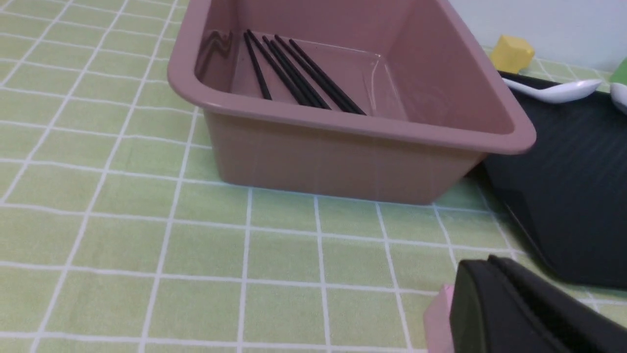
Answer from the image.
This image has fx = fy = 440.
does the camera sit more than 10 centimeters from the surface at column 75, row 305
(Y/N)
Y.
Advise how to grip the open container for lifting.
Pinch its rim and keep it level
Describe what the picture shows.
A dusty-pink open bin with several thin black sticks inside rests on a light green gridded surface, with a black object and a white utensil at the right and a dark gripper at the lower right.
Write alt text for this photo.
A brownish-pink bin holding thin black sticks sits on a pale green surface with a white grid.
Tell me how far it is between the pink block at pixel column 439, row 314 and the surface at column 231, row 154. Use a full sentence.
The pink block at pixel column 439, row 314 and the surface at column 231, row 154 sit about 15.5 centimeters from each other.
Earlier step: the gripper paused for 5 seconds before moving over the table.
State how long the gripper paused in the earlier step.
5 seconds
